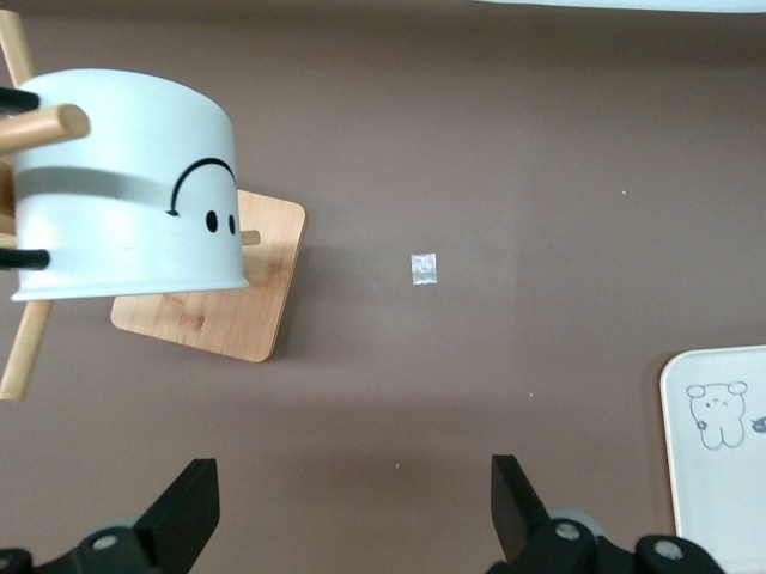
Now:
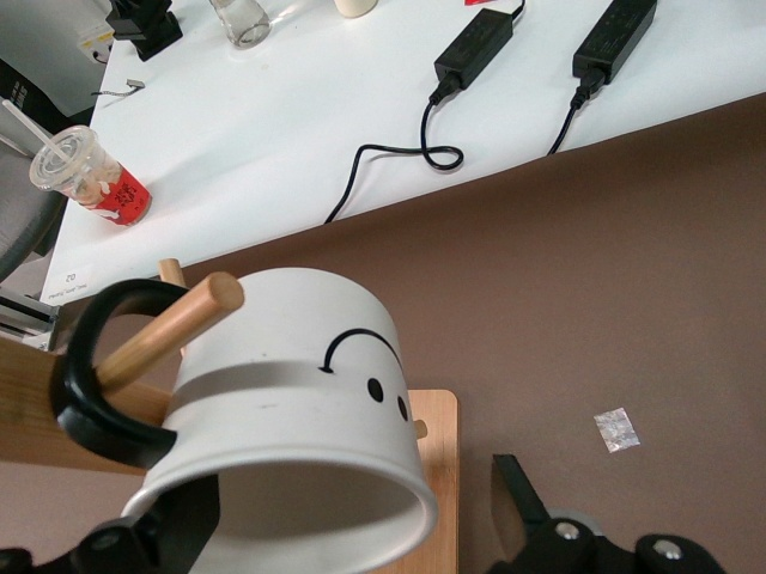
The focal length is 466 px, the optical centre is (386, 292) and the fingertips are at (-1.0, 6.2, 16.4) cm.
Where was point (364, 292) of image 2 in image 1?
[218, 113]
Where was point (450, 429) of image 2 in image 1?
[293, 239]
